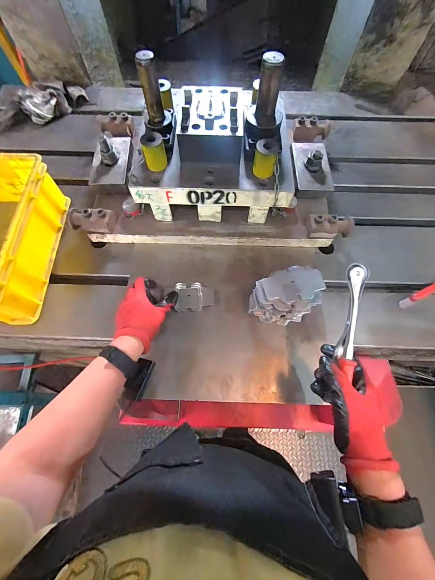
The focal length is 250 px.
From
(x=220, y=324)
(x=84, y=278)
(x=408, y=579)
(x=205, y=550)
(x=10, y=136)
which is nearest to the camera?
(x=205, y=550)

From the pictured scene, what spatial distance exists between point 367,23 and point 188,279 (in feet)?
3.47

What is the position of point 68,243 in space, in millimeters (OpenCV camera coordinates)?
(-348, -109, 587)

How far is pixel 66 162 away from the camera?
0.70 m

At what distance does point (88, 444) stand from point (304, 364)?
380 millimetres

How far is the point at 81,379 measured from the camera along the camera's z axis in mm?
357

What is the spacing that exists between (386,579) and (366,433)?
141 mm

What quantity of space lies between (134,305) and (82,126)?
70.7 cm

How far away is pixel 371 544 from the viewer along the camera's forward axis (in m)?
0.29

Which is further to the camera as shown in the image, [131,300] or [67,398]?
[131,300]

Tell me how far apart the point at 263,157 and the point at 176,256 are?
0.917 feet

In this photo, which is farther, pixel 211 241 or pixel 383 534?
pixel 211 241

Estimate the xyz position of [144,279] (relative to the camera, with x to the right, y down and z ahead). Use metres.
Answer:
(-0.139, -0.020, 0.480)

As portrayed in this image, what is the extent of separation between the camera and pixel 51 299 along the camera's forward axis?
0.56 m

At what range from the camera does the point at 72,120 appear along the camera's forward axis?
82.1cm

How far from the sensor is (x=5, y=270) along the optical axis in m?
0.45

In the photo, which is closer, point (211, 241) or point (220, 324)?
point (220, 324)

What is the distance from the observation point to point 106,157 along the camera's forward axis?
0.61m

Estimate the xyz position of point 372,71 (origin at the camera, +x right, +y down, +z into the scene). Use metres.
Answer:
(0.578, -0.814, 0.937)

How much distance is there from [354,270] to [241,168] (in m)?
0.32

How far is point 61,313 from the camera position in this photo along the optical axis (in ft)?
1.84

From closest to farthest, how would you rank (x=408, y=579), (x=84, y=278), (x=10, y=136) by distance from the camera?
(x=408, y=579) → (x=84, y=278) → (x=10, y=136)

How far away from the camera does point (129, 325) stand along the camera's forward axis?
422mm
